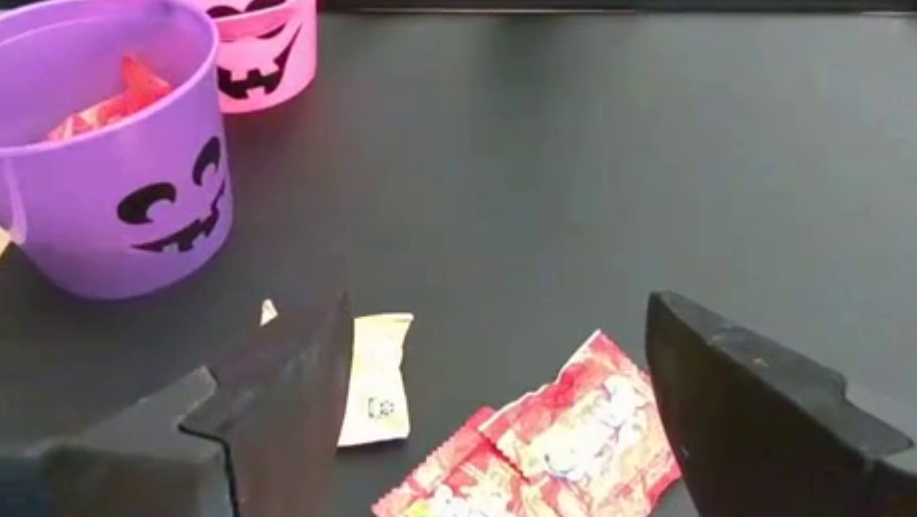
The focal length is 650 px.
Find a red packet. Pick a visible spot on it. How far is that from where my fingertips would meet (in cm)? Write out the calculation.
Where the fingertips would meet: pixel (513, 311), depth ≈ 10.9 cm
Red packet: pixel (577, 431), depth ≈ 28.1 cm
Ahead = object depth - fingertip depth = 28.1 - 10.9 = 17.2 cm
Right of the fingertips ≈ 4.4 cm
Down from the fingertips ≈ 8.1 cm
Distance = √(ahead² + right² + down²) = √(17.2² + 4.4² + 8.1²) = 19.5 cm
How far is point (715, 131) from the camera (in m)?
0.457
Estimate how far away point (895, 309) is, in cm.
34.0
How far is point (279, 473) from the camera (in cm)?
7.0
